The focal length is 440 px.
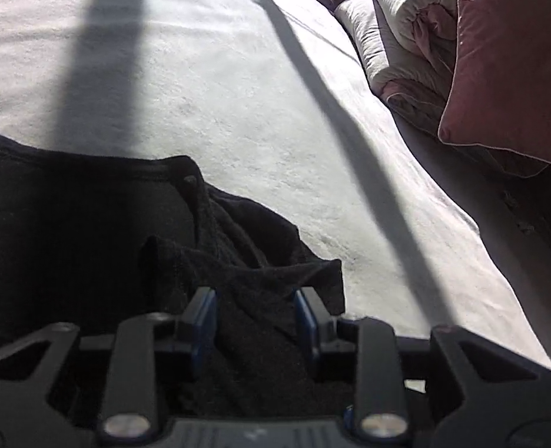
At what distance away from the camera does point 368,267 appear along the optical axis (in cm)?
34.2

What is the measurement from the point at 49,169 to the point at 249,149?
0.605ft

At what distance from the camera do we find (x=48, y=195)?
191 mm

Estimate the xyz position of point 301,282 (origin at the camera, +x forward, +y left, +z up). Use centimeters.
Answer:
(26.6, -1.6, -3.5)

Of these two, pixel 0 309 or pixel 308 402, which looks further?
pixel 308 402

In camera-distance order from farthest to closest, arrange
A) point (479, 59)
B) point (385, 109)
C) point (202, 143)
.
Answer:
1. point (385, 109)
2. point (479, 59)
3. point (202, 143)

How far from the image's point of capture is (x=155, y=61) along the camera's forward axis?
357 mm

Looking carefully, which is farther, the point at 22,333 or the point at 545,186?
the point at 545,186

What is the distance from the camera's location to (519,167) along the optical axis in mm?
869

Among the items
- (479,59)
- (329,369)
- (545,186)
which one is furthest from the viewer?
(545,186)

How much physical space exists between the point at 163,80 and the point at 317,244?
0.602 ft

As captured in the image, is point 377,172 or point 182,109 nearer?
point 182,109

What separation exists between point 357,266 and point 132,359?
0.881 feet

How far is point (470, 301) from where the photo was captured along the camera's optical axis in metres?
0.42

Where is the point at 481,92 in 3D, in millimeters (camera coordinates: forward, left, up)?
(635, -337, 208)

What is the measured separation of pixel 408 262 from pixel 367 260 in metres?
0.07

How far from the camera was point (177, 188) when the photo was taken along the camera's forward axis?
0.837 feet

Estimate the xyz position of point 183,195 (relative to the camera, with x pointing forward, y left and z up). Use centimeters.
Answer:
(25.6, 5.4, 1.6)

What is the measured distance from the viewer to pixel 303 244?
30.3cm

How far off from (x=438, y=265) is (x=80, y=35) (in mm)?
399

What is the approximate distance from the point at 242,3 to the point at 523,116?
50.8cm

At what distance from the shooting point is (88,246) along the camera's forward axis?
0.625 feet

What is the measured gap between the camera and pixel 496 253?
0.57 meters
